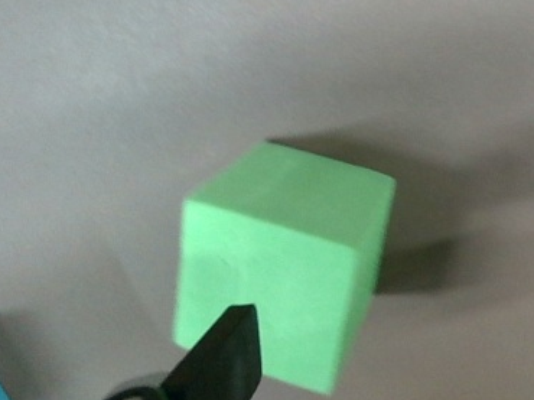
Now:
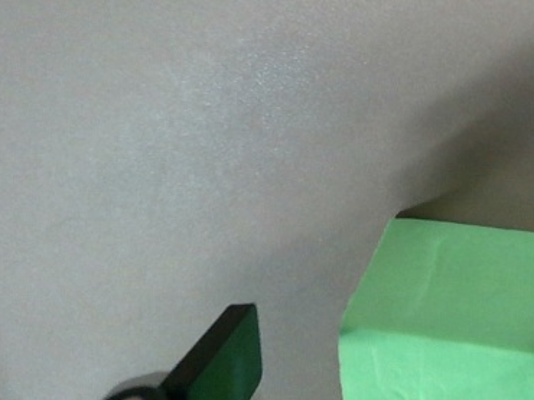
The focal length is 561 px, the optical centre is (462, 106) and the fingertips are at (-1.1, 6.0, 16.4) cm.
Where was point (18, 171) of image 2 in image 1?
out of view
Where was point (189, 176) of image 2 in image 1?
[111, 73]
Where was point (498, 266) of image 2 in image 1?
[334, 186]
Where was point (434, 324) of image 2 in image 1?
[261, 213]
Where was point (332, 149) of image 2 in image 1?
[236, 80]
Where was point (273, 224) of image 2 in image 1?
[173, 130]
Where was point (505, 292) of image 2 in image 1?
[328, 205]
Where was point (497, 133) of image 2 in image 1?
[374, 96]
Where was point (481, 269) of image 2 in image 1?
[319, 185]
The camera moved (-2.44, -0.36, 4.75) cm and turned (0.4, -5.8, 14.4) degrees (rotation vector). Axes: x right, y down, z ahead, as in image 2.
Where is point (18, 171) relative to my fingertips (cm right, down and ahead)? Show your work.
In image 1: out of view, so can't triangulate
Depth ≈ 21.3 cm
Right of the camera ≈ -17.1 cm
Down from the camera ≈ 2.5 cm
Offset = (right, down, depth) − fingertips = (-17.1, 2.5, 21.3) − (-1.1, 6.0, 16.4) = (-16.0, -3.5, 4.9) cm
If I closed now, would that point be between the fingertips? no
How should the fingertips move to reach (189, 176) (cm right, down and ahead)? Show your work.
In image 1: (111, 73)
Lens distortion: small
Without the rotation = (111, 73) rotated by (-0.4, 5.8, -14.4) degrees = (188, 155)
Shift in y = 155 − 176 = -21 px
Pixels from centre = 155 − 106 = 49 px
Depth = (focal length × move down − pixels from centre × move ahead) / shift = (561 × (-0.36) − 49 × 4.75) / (-21) = (-201.96 − 232.75) / (-21) = -434.71 / (-21) = 20.7 cm
Right of the camera = (x − centre x) × depth / focal length = (189 − 462) × 20.7 / 561 = -10.1 cm
Down from the camera = (y − centre y) × depth / focal length = (176 − 106) × 20.7 / 561 = 2.6 cm
Offset = (right, down, depth) − fingertips = (-10.1, 2.6, 20.7) − (-1.1, 6.0, 16.4) = (-9.0, -3.4, 4.3) cm
If I closed now, would that point be between the fingertips? no
